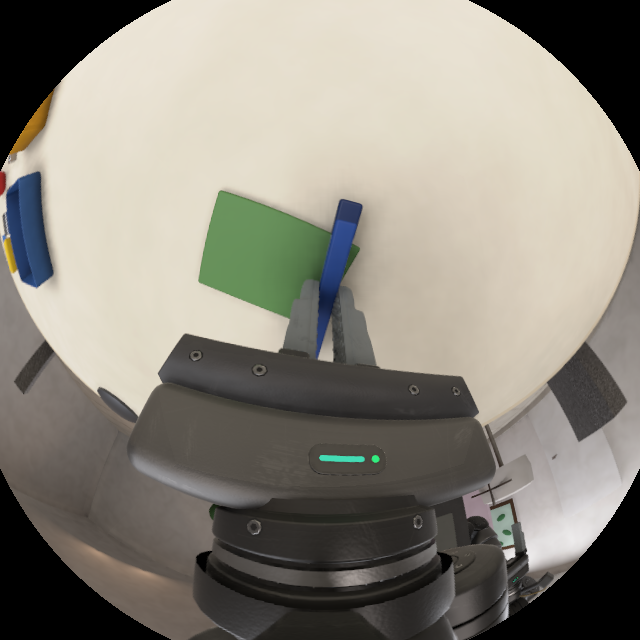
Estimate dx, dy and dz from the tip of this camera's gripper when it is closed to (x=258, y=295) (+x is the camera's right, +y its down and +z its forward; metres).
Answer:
(-0.054, -0.002, 0.014)

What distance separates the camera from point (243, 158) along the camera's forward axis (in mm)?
107

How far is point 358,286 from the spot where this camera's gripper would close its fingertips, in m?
0.030

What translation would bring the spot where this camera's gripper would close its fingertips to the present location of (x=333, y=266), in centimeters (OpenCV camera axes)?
(0.4, -1.5, -2.3)

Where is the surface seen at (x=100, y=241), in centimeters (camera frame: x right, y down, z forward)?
(-23.6, -8.4, 12.9)

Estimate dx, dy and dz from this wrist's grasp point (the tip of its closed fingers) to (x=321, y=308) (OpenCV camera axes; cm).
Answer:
(-0.3, 1.0, -0.5)

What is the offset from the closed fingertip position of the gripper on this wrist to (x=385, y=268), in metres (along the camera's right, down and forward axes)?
(0.046, -0.021, 0.002)

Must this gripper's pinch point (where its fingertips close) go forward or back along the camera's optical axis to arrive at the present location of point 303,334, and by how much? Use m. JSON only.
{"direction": "back", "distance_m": 0.057}

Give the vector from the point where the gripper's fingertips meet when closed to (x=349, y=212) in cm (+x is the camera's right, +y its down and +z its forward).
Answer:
(1.3, -4.3, -4.2)

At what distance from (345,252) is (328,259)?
0.011 m

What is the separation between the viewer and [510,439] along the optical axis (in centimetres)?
221.9

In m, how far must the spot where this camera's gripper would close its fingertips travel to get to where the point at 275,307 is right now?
0.046

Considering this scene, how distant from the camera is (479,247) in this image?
0.447ft

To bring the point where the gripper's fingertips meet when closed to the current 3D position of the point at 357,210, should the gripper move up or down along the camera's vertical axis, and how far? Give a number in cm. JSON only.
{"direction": "up", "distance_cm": 4.4}

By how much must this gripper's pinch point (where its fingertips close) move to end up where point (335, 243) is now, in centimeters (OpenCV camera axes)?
(0.5, -2.7, -3.2)

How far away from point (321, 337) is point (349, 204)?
9.7 cm

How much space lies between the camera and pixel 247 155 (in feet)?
0.347

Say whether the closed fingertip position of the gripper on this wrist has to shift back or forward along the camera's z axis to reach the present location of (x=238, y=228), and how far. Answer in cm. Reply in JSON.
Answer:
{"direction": "back", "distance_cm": 1.8}

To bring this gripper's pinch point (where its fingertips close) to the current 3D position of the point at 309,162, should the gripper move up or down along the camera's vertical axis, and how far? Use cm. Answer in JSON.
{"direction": "up", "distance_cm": 8.3}
